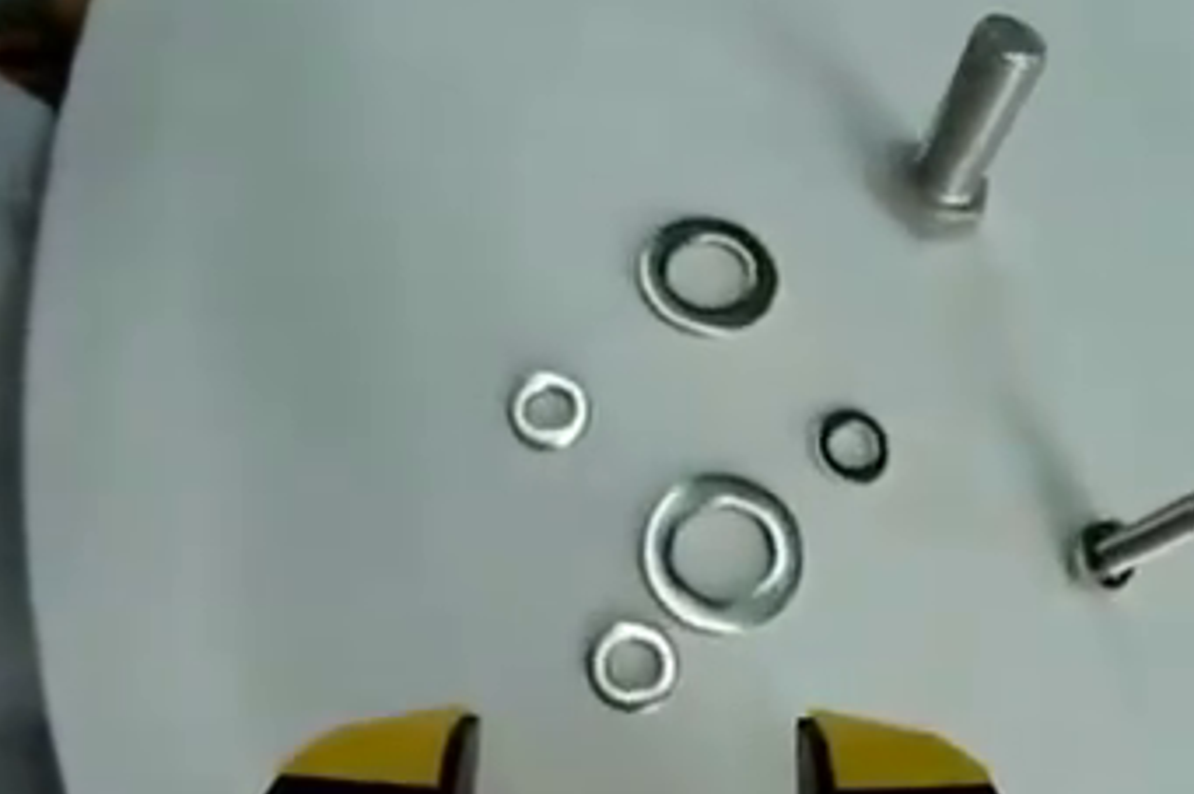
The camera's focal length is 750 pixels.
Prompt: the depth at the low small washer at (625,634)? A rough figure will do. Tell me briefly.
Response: Close to 15 cm.

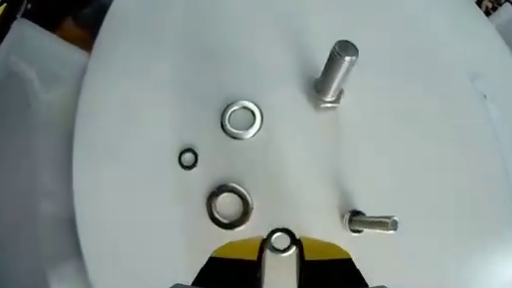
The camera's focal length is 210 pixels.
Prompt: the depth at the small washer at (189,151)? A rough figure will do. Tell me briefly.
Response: Close to 16 cm.

